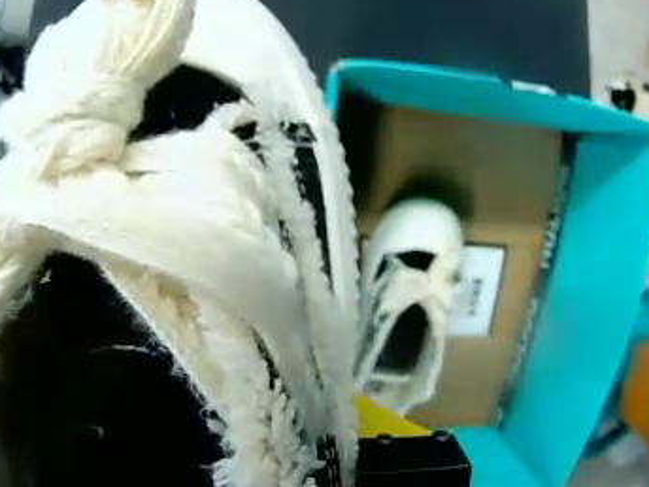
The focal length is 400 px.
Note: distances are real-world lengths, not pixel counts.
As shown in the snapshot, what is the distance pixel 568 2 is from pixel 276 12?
1.140 ft

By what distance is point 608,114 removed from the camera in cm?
23.9

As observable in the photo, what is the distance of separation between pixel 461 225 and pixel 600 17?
1314 millimetres

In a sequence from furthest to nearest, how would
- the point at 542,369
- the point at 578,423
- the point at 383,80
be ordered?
1. the point at 542,369
2. the point at 578,423
3. the point at 383,80

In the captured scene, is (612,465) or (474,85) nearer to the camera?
(474,85)

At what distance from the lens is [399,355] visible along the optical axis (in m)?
0.399

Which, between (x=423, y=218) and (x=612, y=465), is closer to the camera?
(x=423, y=218)

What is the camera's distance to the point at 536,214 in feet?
1.322

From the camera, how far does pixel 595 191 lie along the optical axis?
13.05 inches

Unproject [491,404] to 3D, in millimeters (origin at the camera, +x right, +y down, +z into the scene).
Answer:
(216, 209, 457)

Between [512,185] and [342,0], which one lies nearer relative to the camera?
[342,0]

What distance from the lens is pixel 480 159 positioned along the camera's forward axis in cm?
38.9

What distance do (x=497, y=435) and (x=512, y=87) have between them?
423mm

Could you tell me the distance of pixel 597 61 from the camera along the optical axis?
41.33 inches

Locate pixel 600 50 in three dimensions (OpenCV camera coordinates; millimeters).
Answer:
(964, -694, 1040)

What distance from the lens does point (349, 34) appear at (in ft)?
1.194

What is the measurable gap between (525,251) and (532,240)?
0.016 metres

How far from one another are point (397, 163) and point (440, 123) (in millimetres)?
61

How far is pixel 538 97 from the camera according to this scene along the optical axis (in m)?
0.245

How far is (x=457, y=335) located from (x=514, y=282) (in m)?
0.090

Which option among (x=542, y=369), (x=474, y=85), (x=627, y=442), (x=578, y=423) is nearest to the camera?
(x=474, y=85)

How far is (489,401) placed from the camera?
45.6 centimetres

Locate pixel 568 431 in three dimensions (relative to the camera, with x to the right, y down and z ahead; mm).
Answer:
(255, 196, 328)
